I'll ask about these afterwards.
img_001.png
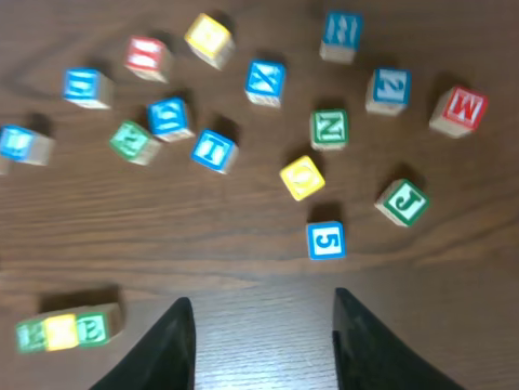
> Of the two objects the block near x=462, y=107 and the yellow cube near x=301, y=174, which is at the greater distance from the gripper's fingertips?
the block
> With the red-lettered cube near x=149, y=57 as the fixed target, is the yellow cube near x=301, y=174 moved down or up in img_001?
up
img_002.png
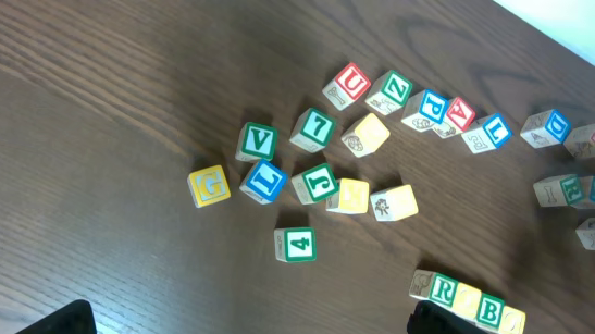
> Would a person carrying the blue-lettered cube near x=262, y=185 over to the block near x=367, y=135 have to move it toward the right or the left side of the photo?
right
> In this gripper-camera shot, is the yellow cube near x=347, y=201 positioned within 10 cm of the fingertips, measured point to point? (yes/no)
no
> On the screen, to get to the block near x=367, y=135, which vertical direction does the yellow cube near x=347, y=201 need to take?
up
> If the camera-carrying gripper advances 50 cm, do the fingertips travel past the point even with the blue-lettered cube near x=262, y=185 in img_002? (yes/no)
yes
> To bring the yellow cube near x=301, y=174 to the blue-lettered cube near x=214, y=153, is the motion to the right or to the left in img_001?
left
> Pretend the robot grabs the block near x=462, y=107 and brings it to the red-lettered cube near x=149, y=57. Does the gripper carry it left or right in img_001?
left
